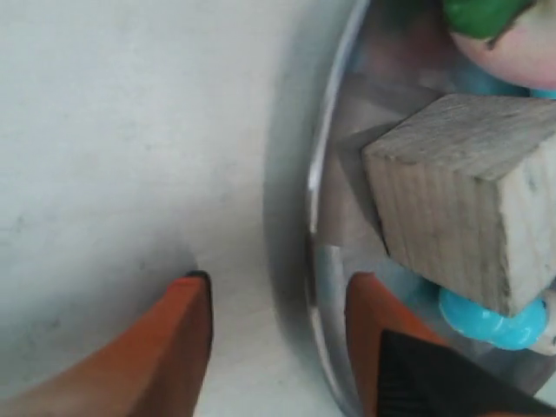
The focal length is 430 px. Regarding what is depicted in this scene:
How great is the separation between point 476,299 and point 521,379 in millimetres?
153

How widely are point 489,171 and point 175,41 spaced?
86 millimetres

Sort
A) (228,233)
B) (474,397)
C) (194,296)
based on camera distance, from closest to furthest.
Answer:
1. (474,397)
2. (194,296)
3. (228,233)

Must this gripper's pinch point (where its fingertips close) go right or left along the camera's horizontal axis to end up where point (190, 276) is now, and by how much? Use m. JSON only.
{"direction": "left", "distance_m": 0.024}

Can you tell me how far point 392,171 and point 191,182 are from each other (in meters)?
0.06

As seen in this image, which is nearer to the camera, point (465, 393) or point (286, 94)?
point (465, 393)

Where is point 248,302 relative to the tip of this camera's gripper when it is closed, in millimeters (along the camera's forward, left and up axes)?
(16, 11, -4)

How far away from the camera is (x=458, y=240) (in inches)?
4.99

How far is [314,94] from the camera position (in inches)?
5.30

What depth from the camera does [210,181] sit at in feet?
0.39

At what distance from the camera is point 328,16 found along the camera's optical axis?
13.2 centimetres

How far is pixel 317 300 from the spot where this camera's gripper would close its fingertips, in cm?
1.5

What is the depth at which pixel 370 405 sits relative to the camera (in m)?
0.10

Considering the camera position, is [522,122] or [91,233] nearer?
[91,233]

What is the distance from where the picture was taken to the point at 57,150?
0.316 feet

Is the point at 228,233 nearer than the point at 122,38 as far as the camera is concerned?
No

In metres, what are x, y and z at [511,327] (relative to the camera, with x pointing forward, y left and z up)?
(0.179, -0.098, -0.058)

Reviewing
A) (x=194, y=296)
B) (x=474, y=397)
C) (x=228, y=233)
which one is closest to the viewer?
(x=474, y=397)

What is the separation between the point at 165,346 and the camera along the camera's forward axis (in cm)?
7.9

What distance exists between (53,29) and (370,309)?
92 millimetres

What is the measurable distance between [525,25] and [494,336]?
124 mm

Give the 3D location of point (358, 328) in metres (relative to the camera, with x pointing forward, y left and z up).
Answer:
(0.107, -0.020, -0.035)

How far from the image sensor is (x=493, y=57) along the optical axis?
0.13m

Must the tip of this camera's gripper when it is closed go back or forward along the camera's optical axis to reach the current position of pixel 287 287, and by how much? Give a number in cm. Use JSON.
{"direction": "forward", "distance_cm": 2.4}

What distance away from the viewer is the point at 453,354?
0.259 ft

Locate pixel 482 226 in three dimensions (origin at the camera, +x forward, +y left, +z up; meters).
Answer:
(0.117, -0.056, -0.010)
